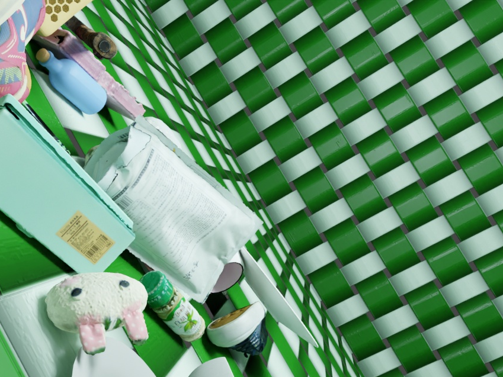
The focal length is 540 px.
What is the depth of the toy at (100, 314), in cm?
46.8
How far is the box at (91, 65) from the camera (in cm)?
90.1
